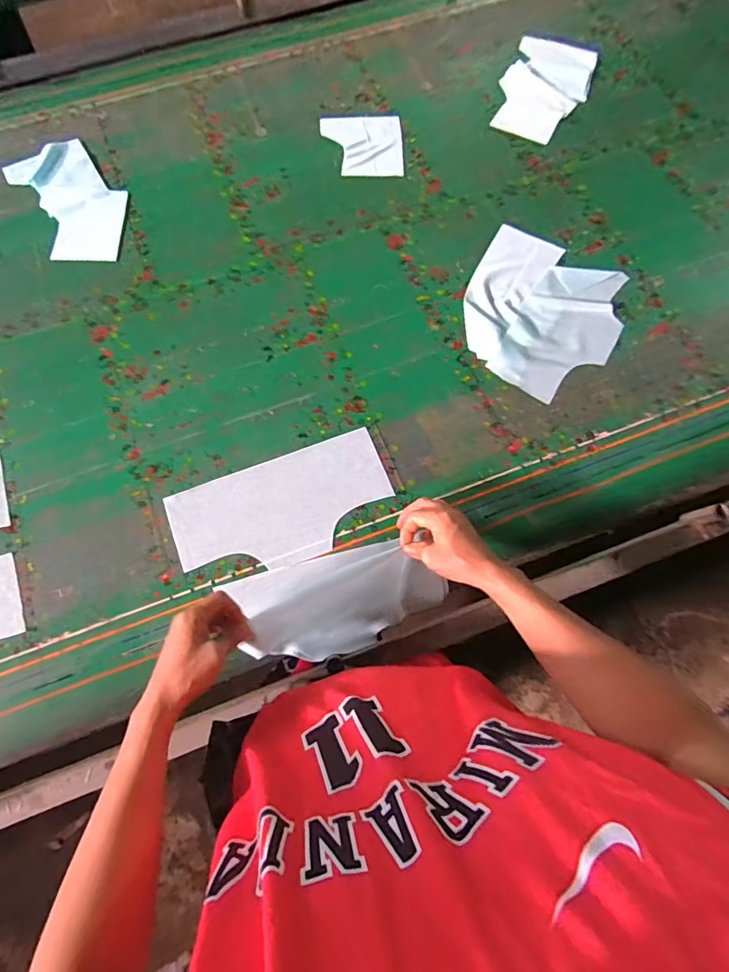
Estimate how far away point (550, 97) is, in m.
0.886
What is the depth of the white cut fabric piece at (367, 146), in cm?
84.9
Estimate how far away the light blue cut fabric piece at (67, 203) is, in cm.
81.4
